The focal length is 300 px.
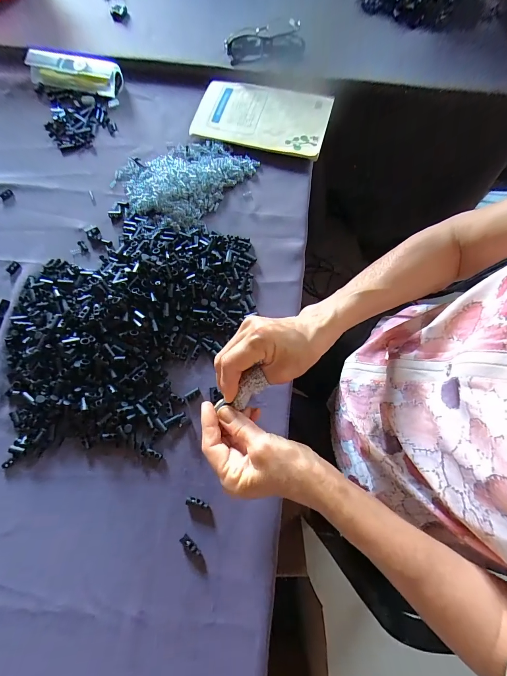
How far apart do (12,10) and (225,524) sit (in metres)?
1.017

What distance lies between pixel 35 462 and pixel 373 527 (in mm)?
356

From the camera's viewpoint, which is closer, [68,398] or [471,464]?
[471,464]

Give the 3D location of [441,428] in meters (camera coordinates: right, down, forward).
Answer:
(0.165, 0.080, 0.265)

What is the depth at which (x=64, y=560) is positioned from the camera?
1.028 ft

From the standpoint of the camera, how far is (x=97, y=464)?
0.340 m

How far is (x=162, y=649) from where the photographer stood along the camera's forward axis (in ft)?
0.937

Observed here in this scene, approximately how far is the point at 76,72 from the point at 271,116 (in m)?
0.342

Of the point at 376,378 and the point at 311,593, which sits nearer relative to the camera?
the point at 376,378

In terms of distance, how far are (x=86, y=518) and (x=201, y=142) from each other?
53.7cm

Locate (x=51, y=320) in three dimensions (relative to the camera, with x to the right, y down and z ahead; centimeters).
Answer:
(-23.9, -2.0, 35.6)

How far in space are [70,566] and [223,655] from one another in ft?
0.575

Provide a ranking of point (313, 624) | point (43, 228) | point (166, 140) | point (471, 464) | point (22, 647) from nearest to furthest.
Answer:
point (471, 464) < point (22, 647) < point (43, 228) < point (166, 140) < point (313, 624)

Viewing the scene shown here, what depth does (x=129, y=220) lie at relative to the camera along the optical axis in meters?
0.438

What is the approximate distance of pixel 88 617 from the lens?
0.296m

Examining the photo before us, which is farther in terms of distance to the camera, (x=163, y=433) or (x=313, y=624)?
(x=313, y=624)

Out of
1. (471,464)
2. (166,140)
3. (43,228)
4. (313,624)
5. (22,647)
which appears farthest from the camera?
(313,624)

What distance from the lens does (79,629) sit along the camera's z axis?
0.293m

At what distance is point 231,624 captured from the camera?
0.293 m

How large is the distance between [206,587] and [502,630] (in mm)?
246

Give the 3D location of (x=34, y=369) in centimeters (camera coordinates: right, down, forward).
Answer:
(-25.4, 3.7, 34.9)

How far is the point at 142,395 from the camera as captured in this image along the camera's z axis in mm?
354

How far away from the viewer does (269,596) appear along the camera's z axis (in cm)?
29.8
